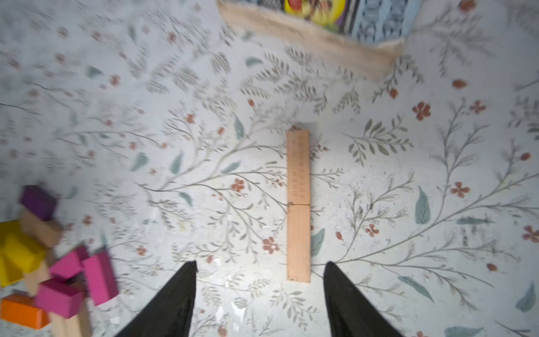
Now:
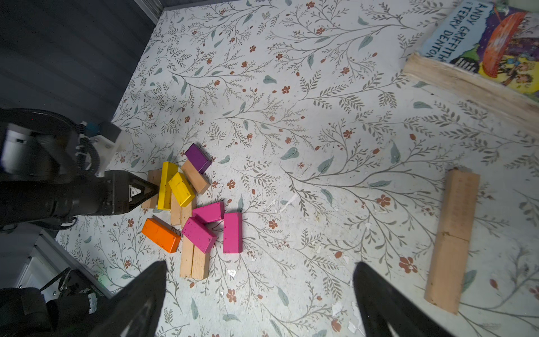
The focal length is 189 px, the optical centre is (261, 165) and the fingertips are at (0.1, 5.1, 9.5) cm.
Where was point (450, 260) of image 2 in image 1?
[297, 230]
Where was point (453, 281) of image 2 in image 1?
[302, 251]
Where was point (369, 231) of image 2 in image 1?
[231, 223]
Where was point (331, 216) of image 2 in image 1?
[195, 220]
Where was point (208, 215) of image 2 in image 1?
[66, 270]
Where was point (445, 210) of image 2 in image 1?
[288, 177]
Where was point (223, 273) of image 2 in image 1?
[107, 324]
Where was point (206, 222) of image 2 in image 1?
[66, 279]
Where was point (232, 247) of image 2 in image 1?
[101, 296]
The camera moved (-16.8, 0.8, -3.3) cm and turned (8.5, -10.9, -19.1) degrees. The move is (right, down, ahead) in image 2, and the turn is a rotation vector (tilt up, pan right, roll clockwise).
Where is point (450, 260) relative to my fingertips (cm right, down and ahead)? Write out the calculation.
Match in image 1: (297, 230)
Lens distortion: small
Corrected for the turn = (297, 230) rotated by (-8.5, 10.9, 19.1) degrees = (308, 283)
Disparity in x = 308 - 450 = -142 px
Pixels from centre = 308 - 261 = 47 px
Depth = (focal length * move right - pixels from centre * move ahead) / disparity = (189 * (-16.8) - 47 * (-3.3)) / (-142) = (-3175.2 - (-155.1)) / (-142) = -3020.1 / (-142) = 21.3 cm
Right of the camera: about 21.5 cm
Down from the camera: about 10.0 cm
Offset = (right, down, depth) - fingertips = (21.5, 10.0, 21.3) - (0.1, 5.1, 9.5) = (21.4, 4.9, 11.8) cm
Between the fingers? no
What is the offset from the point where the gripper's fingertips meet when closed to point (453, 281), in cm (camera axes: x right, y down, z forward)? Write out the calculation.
Match in image 1: (302, 251)
Lens distortion: small
Corrected for the turn = (302, 251) rotated by (-8.5, 10.9, 19.1) degrees = (306, 309)
Disparity in x = 306 - 453 = -147 px
Pixels from centre = 306 - 261 = 45 px
Depth = (focal length * move right - pixels from centre * move ahead) / disparity = (189 * (-16.8) - 45 * (-3.3)) / (-147) = (-3175.2 - (-148.5)) / (-147) = -3026.7 / (-147) = 20.6 cm
Right of the camera: about 21.0 cm
Down from the camera: about 11.9 cm
Offset = (right, down, depth) - fingertips = (21.0, 11.9, 20.6) - (0.1, 5.1, 9.5) = (20.9, 6.8, 11.1) cm
Between the fingers? no
